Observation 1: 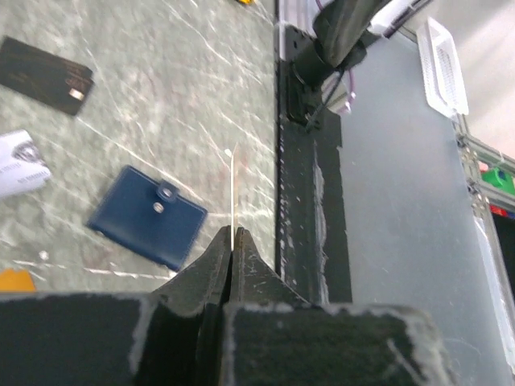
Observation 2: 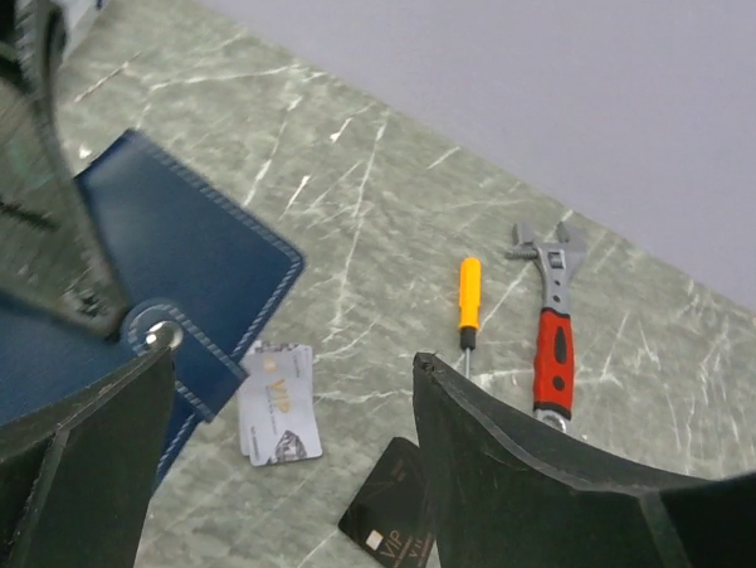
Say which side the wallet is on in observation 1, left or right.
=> Left
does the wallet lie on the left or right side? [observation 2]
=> Left
